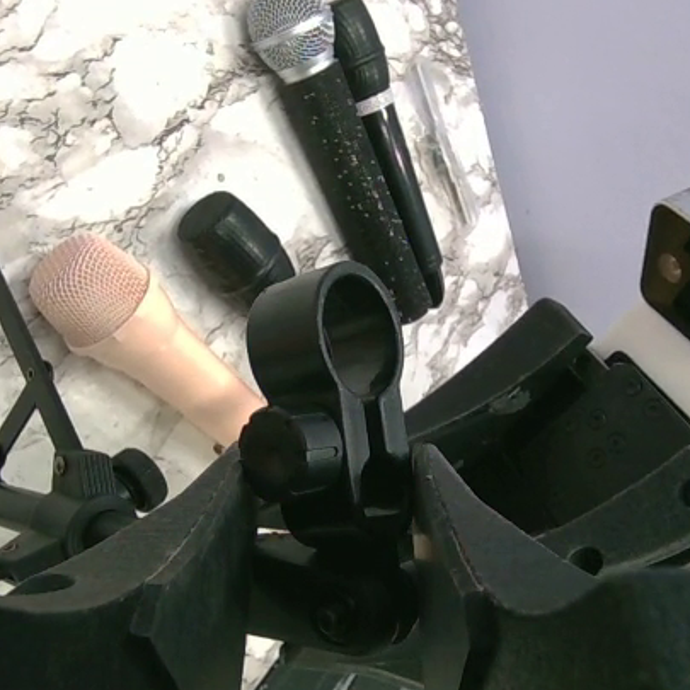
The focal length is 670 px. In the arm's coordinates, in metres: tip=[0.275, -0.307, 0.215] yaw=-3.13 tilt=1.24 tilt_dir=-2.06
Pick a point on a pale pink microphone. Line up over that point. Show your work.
Pale pink microphone: at (94, 292)
Going straight down, the gripper lands at: (103, 453)
Offset right in the image: about 0.035 m
Offset up in the image: about 0.064 m
Image right, in the arm's axes = (cos(yaw), sin(yaw)) = (cos(-3.13), sin(-3.13)) = (-1.000, -0.012)
Image up, in the arm's axes = (-sin(yaw), cos(yaw)) = (0.012, -1.000)
Move = offset right * image right + offset up * image up = 0.035 * (-1.000, -0.012) + 0.064 * (0.012, -1.000) = (-0.034, -0.064) m
New position = tip + move = (0.275, -0.307) + (-0.034, -0.064) = (0.241, -0.371) m
Length of the move = sqrt((-0.034)^2 + (-0.064)^2) = 0.072 m
Already lined up (within 0.02 m)? 0.072 >= 0.02, so no
